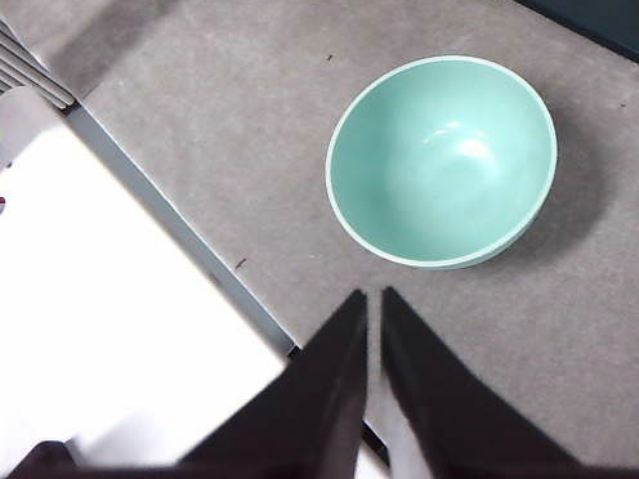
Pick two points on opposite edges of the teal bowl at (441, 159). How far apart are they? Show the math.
Physical span ≈ 11.7 cm
Edge pixels: (326, 162), (555, 162)
Span in the image = 555 - 326 = 229 px
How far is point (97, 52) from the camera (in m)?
0.497
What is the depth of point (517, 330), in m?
0.302
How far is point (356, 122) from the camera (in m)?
0.326
